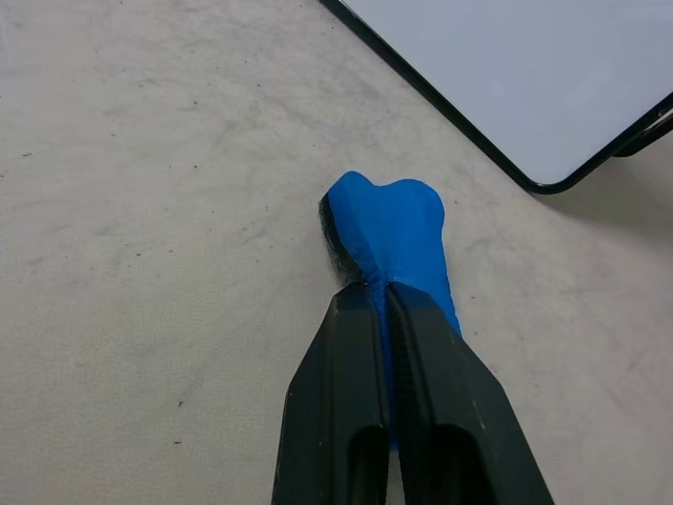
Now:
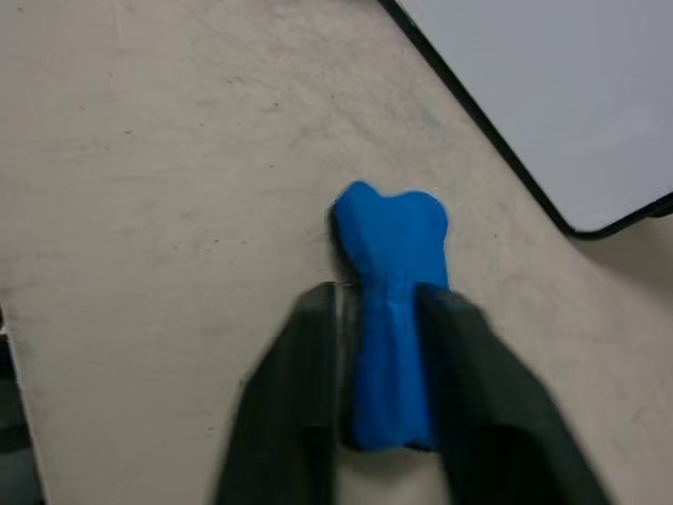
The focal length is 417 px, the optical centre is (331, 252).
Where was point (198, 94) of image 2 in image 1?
[105, 103]
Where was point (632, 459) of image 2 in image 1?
[633, 410]
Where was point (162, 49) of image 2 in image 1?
[60, 62]
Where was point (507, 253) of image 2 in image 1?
[470, 217]
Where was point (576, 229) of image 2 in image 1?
[540, 184]
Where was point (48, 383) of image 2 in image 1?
out of view
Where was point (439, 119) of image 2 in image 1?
[379, 91]
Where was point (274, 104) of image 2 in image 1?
[194, 101]
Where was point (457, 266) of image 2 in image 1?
hidden
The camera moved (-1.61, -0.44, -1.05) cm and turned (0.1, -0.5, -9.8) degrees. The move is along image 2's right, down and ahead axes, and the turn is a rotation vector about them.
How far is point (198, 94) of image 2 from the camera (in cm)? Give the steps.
Same point in image 1: (105, 103)
Lens distortion: small
With the camera's turn undone = (105, 103) rotated by (-0.1, 0.5, 9.8) degrees = (138, 69)
Parallax in x = 138 - 198 = -60 px
Pixels from centre = 138 - 331 = -193 px
Depth = (focal length * move right - pixels from centre * move ahead) / parallax = (417 * (-1.61) - (-193) * (-1.05)) / (-60) = (-671.37 - 202.65) / (-60) = -874.02 / (-60) = 14.6 cm
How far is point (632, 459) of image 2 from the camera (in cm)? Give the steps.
Same point in image 1: (633, 410)
Lens distortion: small
With the camera's turn undone = (633, 410) rotated by (-0.1, 0.5, 9.8) degrees = (607, 462)
Parallax in x = 607 - 632 = -25 px
Pixels from centre = 607 - 331 = 276 px
Depth = (focal length * move right - pixels from centre * move ahead) / parallax = (417 * (-1.61) - 276 * (-1.05)) / (-25) = (-671.37 - (-289.8)) / (-25) = -381.57 / (-25) = 15.3 cm
